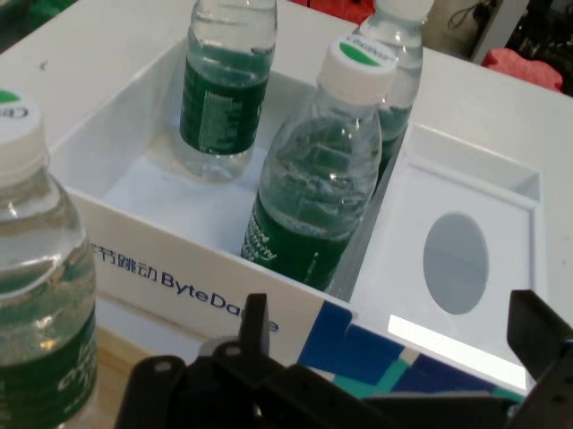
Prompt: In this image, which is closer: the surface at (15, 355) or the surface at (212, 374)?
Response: The surface at (212, 374).

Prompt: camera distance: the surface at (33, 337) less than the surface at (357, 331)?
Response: Yes.

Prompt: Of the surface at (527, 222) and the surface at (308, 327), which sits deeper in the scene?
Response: The surface at (527, 222).

